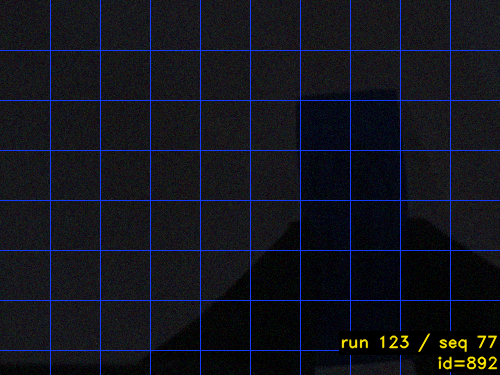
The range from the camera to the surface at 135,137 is 25 centimeters.
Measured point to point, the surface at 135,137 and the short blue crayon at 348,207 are 16 centimeters apart.
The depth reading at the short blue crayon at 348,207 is 10 centimeters.
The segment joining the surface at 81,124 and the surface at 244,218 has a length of 8 centimeters.
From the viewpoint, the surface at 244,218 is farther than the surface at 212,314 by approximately 17 centimeters.
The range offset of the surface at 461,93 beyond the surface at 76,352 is 7 centimeters.
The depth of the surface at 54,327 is 22 centimeters.
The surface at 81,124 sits 25 centimeters from the camera.
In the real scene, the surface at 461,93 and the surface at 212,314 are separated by 24 centimeters, point to point.
